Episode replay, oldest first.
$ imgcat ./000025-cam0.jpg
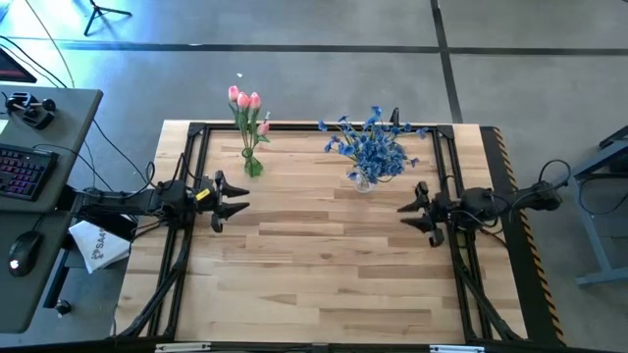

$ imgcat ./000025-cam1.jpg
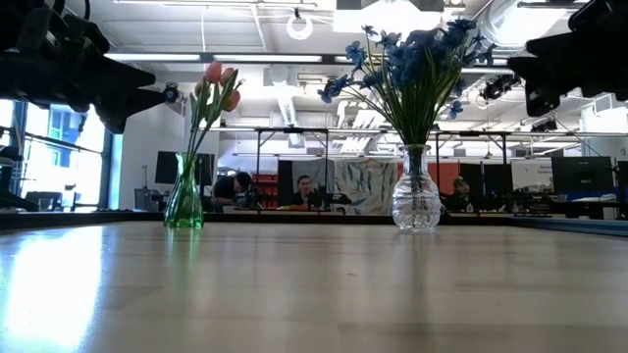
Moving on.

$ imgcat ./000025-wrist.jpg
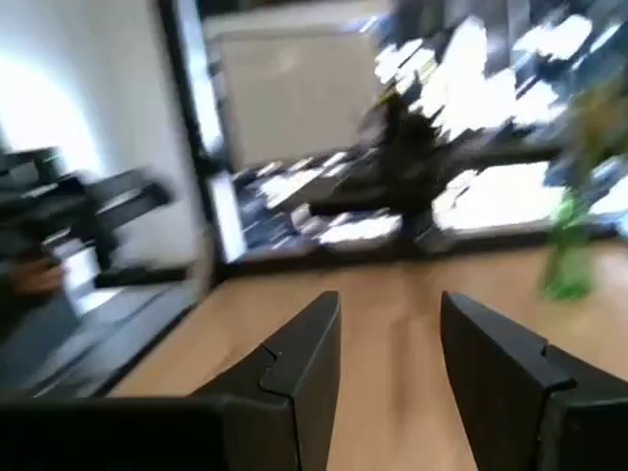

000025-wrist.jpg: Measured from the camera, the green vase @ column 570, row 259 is 20.9 in away.
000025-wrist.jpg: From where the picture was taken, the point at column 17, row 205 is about 27.3 in away.
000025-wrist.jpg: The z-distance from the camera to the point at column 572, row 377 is 2.3 in.
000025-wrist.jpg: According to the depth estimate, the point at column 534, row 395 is 2.3 in from the camera.
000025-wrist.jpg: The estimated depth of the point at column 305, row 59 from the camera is 116.6 in.
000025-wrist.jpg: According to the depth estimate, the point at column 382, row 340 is 19.6 in from the camera.
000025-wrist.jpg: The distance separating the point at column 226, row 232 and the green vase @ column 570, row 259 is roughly 22.6 in.
